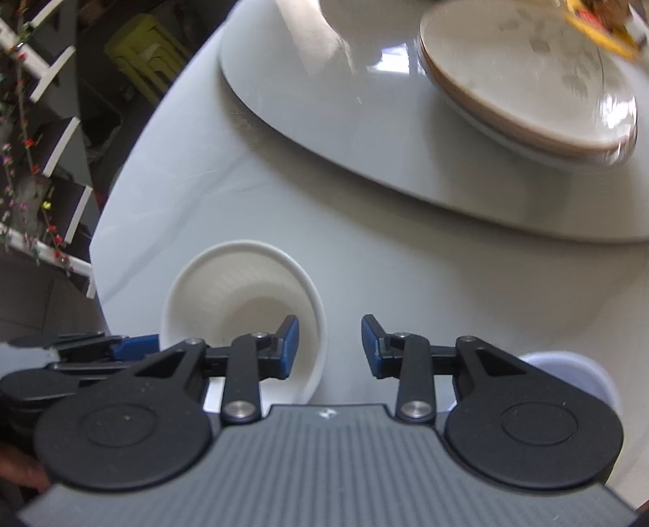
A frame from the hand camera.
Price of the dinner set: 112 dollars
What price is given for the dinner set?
112 dollars
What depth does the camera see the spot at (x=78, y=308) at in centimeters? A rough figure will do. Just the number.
112
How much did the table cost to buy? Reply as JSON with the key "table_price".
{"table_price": "can't tell from the photo"}
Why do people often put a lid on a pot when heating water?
A lid keeps the heat in, so the water boils sooner.
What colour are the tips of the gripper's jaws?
The tips of the jaws are blue.
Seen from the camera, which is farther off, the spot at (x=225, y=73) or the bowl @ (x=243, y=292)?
spot at (x=225, y=73)
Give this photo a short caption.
Gripper above a round table
